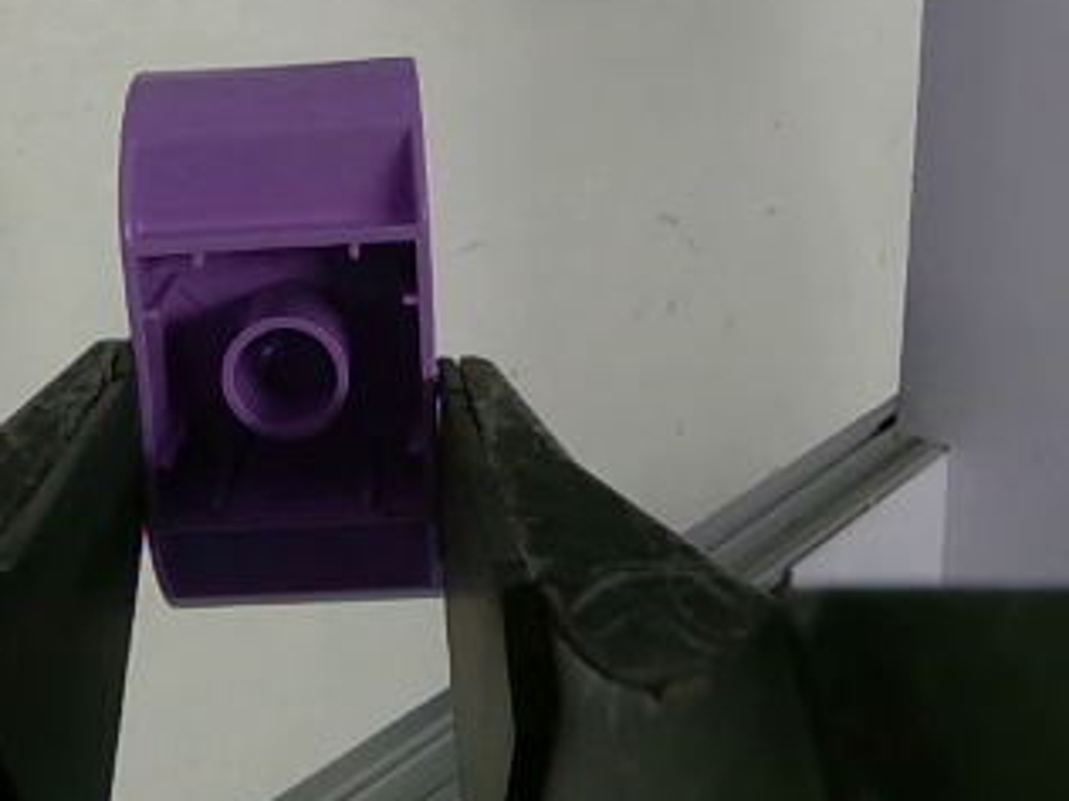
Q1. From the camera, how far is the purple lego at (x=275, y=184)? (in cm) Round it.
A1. 14

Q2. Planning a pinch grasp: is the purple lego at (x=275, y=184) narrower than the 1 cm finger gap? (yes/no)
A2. no

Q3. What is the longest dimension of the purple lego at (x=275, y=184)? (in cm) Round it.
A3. 6

